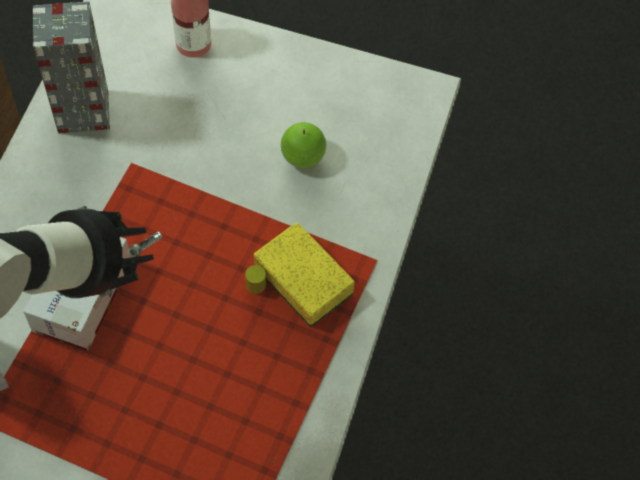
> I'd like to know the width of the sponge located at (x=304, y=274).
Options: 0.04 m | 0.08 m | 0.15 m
0.08 m
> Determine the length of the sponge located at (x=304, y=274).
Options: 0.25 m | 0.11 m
0.11 m
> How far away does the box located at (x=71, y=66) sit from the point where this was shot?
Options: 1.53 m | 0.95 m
1.53 m
